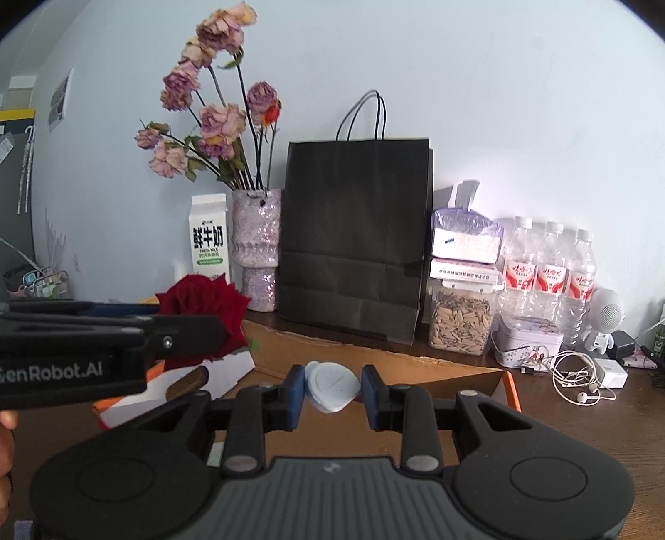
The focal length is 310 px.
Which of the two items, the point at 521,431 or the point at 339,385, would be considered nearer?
the point at 521,431

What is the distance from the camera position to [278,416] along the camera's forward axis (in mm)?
91

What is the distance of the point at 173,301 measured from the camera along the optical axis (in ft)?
0.509

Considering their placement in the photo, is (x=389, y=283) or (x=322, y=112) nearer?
(x=389, y=283)

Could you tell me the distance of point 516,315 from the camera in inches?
18.04

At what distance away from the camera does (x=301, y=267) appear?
54.7cm

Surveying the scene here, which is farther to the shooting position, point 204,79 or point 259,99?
point 204,79

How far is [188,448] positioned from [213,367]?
0.978 ft

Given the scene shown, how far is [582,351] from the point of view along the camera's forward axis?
1.409ft

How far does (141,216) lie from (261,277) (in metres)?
0.606

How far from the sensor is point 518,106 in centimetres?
40.1

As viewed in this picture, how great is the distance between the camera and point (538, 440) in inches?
2.17

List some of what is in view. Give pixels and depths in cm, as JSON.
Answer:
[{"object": "white triangular gadget", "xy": [332, 385], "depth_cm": 13.8}, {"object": "cardboard box", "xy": [457, 369], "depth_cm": 30.0}]

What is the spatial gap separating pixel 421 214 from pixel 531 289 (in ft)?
0.791

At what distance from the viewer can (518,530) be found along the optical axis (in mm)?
33

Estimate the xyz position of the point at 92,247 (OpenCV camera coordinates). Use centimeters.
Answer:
(-107.8, -23.4, 106.3)

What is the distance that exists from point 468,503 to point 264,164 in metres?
0.613

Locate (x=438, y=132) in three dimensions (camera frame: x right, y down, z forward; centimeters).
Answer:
(19.0, -30.4, 47.9)
